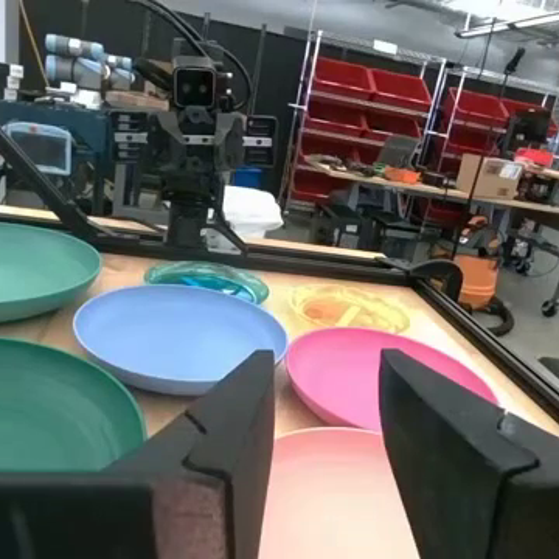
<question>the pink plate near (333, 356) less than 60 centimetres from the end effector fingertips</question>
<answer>Yes.</answer>
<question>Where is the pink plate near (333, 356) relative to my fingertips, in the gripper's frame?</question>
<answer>Right by 4.5 centimetres, down by 19.0 centimetres, forward by 35.0 centimetres.</answer>
